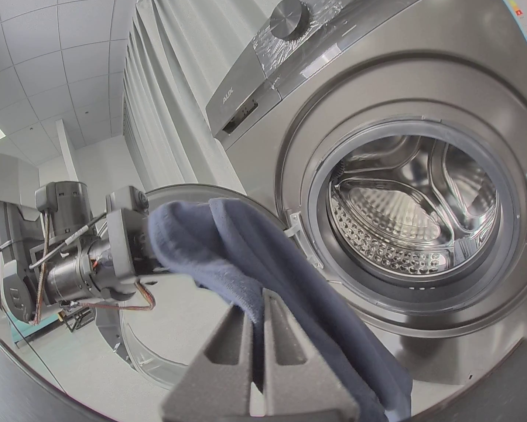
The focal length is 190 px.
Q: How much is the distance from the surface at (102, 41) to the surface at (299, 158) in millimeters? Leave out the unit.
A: 2868
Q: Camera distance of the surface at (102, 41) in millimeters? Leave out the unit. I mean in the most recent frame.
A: 1254
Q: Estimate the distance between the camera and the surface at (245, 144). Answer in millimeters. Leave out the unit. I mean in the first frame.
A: 369
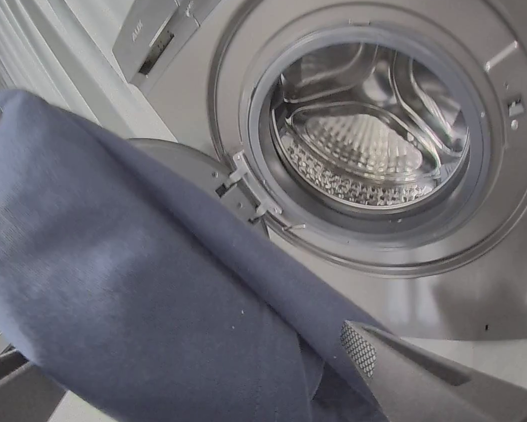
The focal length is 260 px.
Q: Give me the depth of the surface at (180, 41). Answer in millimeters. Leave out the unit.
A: 315
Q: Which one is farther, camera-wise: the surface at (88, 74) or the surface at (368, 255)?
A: surface at (88, 74)
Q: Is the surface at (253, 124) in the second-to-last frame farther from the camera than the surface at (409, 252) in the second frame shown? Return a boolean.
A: False
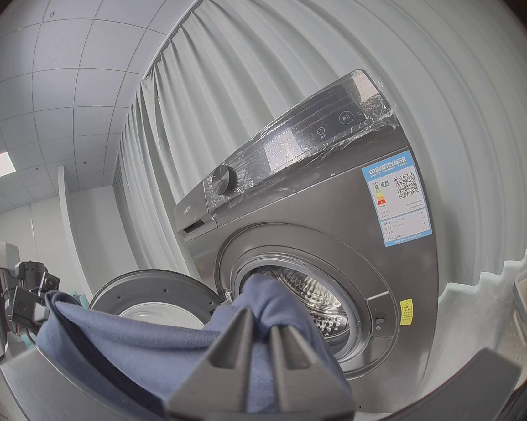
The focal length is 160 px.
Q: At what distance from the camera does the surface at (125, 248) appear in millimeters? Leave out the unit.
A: 2933
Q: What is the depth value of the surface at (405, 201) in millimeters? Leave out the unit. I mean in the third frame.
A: 166
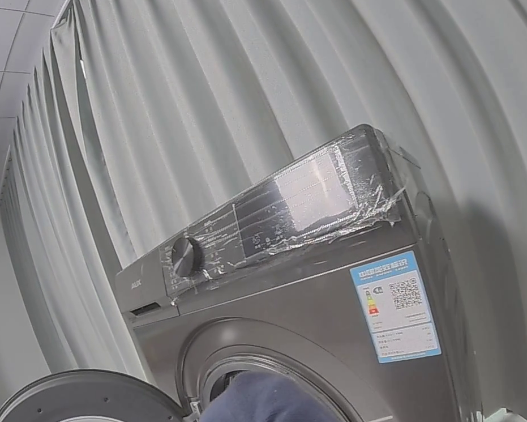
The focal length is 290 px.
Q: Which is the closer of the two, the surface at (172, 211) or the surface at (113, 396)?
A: surface at (113, 396)
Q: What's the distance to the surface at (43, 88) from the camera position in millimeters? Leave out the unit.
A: 1825
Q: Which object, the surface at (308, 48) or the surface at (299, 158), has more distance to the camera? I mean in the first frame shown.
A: surface at (299, 158)
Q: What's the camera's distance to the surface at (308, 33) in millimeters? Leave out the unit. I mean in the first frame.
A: 173
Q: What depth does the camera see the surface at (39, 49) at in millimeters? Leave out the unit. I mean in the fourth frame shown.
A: 1910
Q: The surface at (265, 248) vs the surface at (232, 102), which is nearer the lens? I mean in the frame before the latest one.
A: surface at (265, 248)
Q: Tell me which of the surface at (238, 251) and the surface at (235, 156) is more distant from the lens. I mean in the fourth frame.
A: surface at (235, 156)
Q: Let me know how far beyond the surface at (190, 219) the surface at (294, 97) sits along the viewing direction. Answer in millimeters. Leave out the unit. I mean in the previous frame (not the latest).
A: 309
